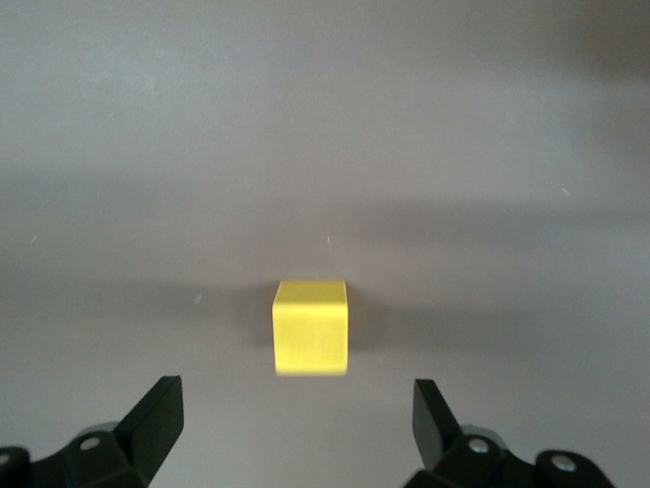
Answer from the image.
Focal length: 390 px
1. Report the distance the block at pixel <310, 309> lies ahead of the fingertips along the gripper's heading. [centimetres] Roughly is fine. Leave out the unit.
10
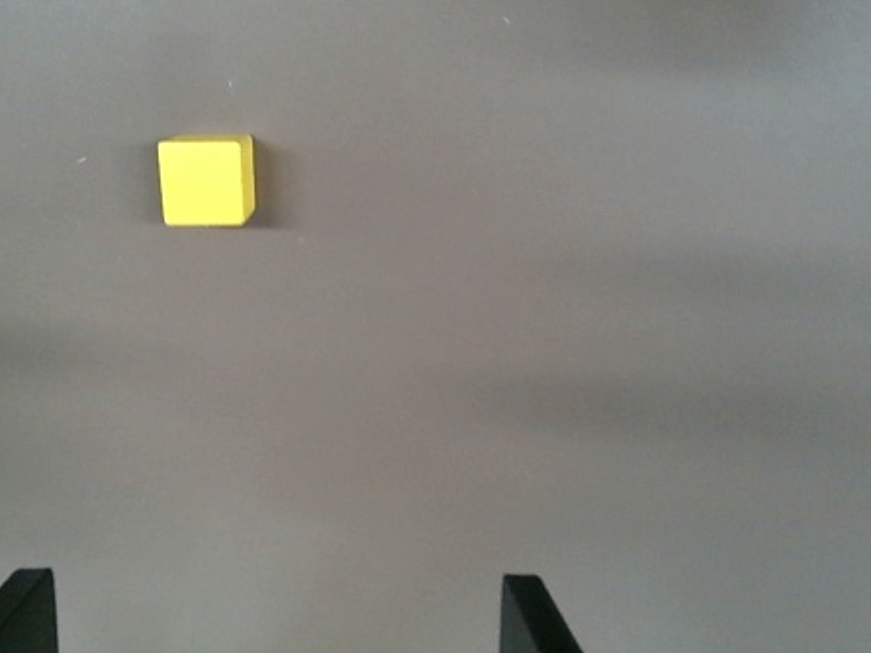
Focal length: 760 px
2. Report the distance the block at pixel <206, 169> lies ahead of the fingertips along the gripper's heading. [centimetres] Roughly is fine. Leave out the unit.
30
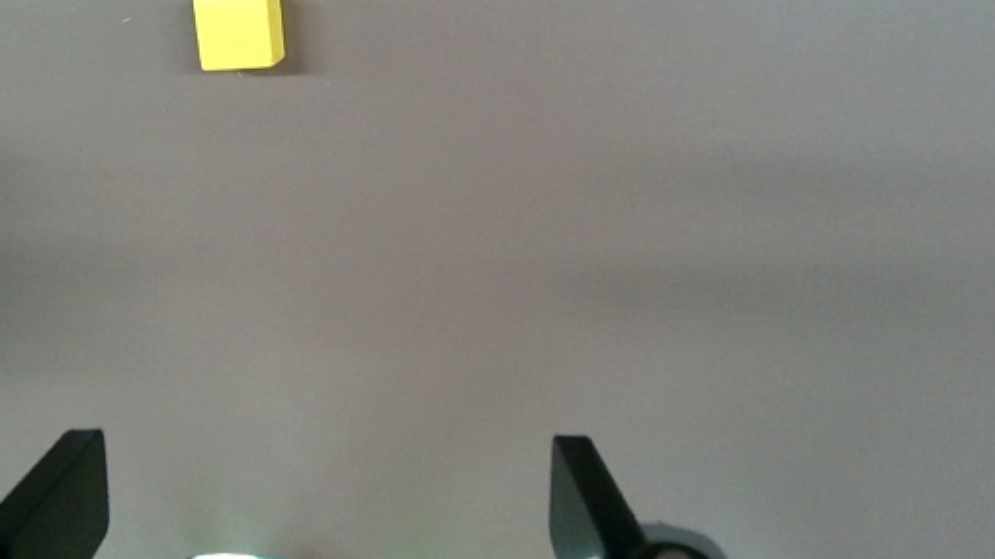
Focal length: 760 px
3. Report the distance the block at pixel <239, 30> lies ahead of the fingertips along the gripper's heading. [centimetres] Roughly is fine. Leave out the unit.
36
